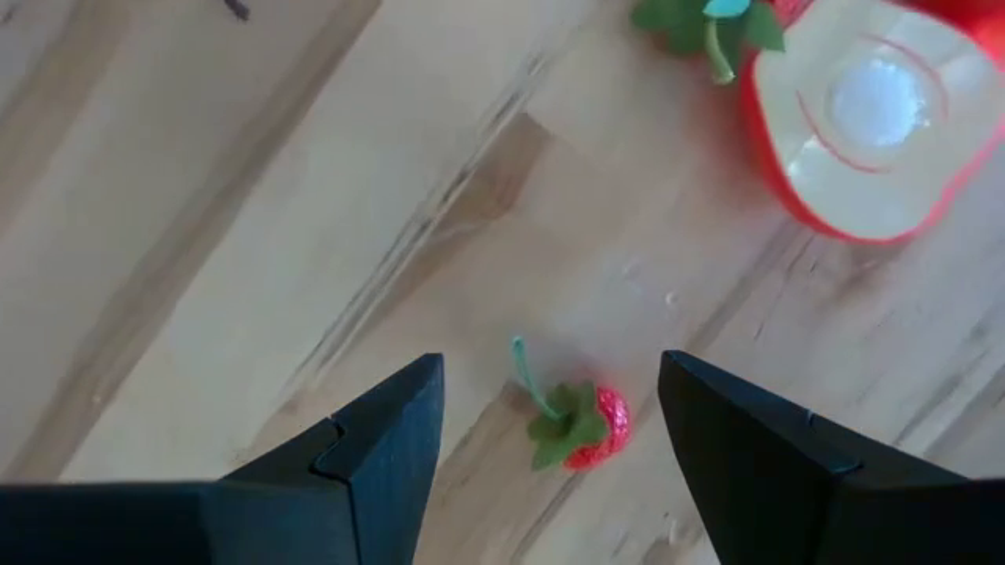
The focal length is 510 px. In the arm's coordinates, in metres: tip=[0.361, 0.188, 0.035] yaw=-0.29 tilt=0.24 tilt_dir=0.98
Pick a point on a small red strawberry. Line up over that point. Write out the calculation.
Small red strawberry: pixel (584, 427)
Going straight down, the gripper lands at: (539, 328)
Offset right in the image ≈ 0.010 m
Offset up in the image ≈ -0.023 m
Image right, in the arm's axes = (cos(yaw), sin(yaw)) = (cos(-0.29), sin(-0.29)) = (0.958, -0.286)
Image up, in the arm's axes = (-sin(yaw), cos(yaw)) = (0.286, 0.958)
Move = offset right · image right + offset up · image up = 0.010 · (0.958, -0.286) + (-0.023) · (0.286, 0.958) = (0.003, -0.025) m
Target = tip + move = (0.361, 0.188) + (0.003, -0.025) = (0.364, 0.163) m
Distance to move = √(0.003² + (-0.025)²) = 0.025 m
Lined up before the move (within 0.02 m)? 0.025 ≥ 0.02, so no
